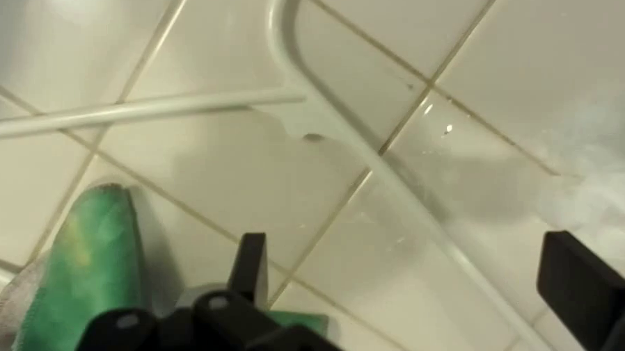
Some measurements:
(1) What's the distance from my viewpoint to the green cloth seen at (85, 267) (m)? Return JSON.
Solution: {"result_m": 0.228}
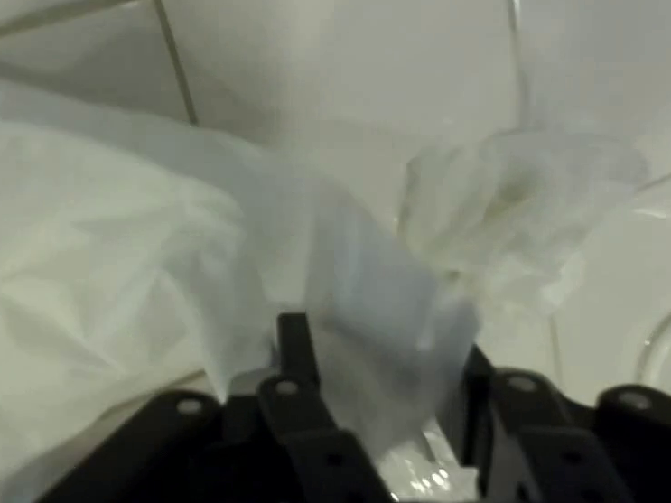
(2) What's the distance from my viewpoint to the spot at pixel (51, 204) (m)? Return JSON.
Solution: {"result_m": 0.163}
